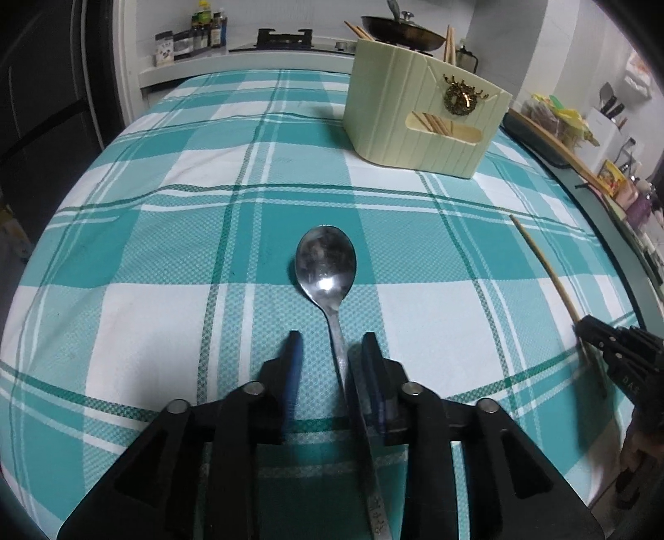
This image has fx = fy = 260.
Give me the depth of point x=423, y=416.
about 2.6 inches
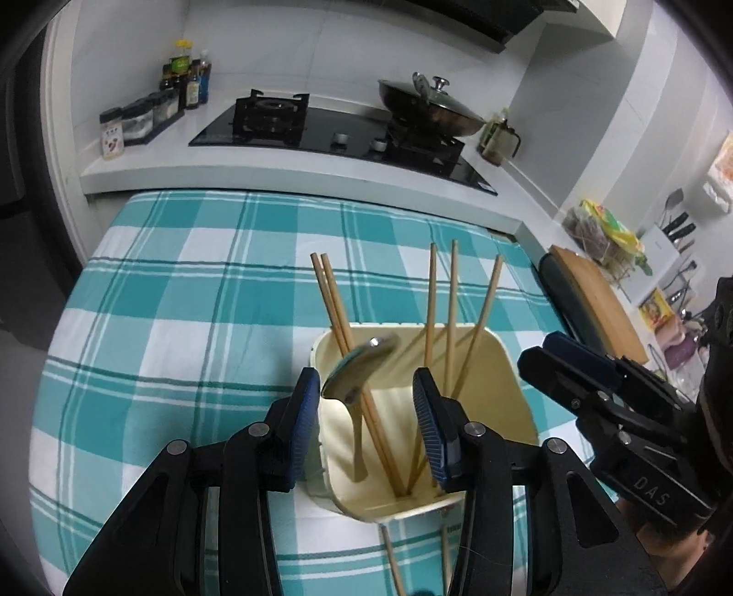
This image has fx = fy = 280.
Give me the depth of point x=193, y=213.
about 15.5 inches
